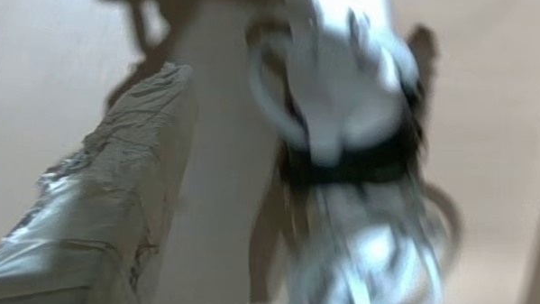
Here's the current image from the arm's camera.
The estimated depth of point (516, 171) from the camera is 26.3 cm.
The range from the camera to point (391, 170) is 19.6 cm.
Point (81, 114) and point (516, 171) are 19.0 cm apart.
